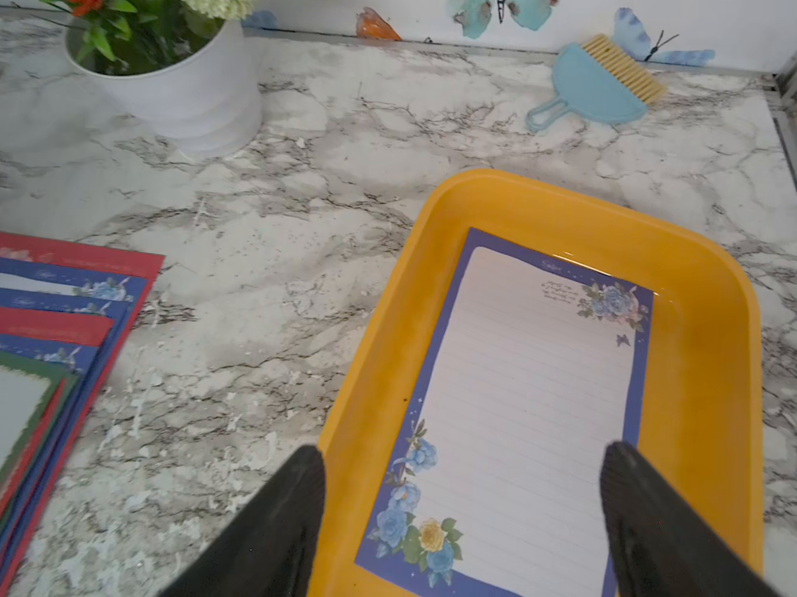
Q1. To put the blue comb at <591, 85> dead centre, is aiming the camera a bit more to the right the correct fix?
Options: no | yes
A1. yes

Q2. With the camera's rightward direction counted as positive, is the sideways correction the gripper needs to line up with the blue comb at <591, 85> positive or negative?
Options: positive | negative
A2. positive

